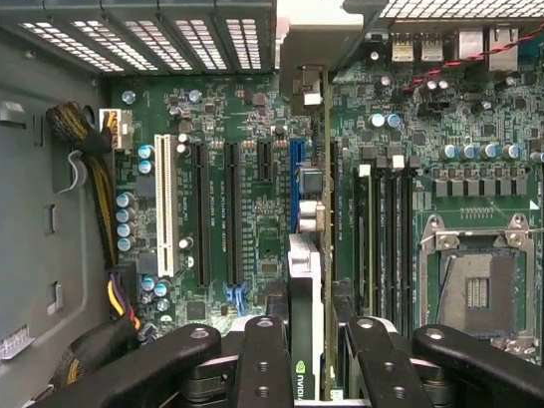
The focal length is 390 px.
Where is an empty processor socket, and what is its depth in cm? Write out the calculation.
Pixel: (476, 289)
Endpoints: (440, 294), (514, 294)
Apparent size = 514 - 440 = 74 px
True size: about 4.8 cm
Depth = focal length * true size / apparent size = 390 * 4.8 / 74 = 25.3 cm
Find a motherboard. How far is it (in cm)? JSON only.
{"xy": [235, 118], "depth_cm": 24.6}
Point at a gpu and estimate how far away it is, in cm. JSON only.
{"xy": [306, 278], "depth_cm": 13.0}
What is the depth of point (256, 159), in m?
0.247
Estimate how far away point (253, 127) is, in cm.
24.7
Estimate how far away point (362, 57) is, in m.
0.245
